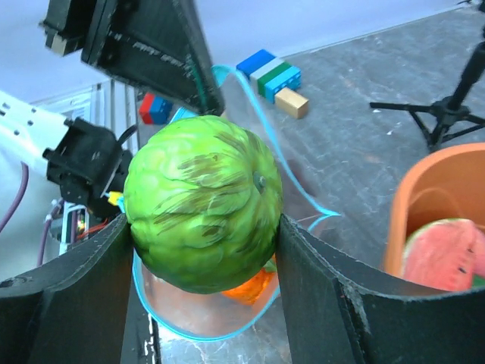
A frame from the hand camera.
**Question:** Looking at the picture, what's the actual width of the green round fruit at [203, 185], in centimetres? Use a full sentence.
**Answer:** The physical width of the green round fruit at [203, 185] comes out to 6 centimetres.

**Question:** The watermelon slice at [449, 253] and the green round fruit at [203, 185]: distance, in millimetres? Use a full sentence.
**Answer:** The watermelon slice at [449, 253] and the green round fruit at [203, 185] are 258 millimetres apart.

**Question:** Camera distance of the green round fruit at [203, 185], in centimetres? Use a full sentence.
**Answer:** The green round fruit at [203, 185] has a depth from the camera of 11 centimetres.

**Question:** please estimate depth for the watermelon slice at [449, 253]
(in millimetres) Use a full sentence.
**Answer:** The watermelon slice at [449, 253] has a depth from the camera of 266 millimetres.

